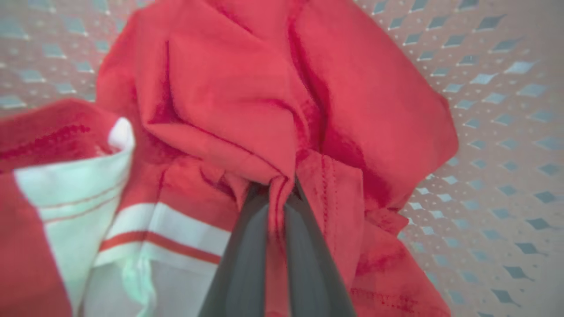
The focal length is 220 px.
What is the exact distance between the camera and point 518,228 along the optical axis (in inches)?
3.61

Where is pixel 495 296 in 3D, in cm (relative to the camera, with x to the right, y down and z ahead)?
(9.1, 6.2, 8.6)

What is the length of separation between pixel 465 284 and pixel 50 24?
0.694 feet

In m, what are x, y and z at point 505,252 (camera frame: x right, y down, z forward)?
(0.101, 0.046, 0.092)

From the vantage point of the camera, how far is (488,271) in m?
0.093

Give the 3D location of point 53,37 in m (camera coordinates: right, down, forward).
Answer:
(-0.093, -0.047, 0.082)

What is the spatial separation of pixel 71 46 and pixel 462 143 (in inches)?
8.10

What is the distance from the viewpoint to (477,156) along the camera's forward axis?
0.114 m

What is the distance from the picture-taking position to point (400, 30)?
0.111 m

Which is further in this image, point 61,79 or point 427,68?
point 427,68

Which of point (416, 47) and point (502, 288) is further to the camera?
point (416, 47)

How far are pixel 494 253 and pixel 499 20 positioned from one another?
4.01 inches

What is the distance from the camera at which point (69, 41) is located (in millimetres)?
88

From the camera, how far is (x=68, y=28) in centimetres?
8.4

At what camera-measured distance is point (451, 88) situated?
0.378 ft

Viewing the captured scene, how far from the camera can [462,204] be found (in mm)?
117

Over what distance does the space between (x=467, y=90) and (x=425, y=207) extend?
7.3cm

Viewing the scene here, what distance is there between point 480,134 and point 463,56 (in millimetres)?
43

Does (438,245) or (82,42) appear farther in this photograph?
(438,245)

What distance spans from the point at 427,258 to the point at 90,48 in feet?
0.677

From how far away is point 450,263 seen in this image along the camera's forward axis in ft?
0.354
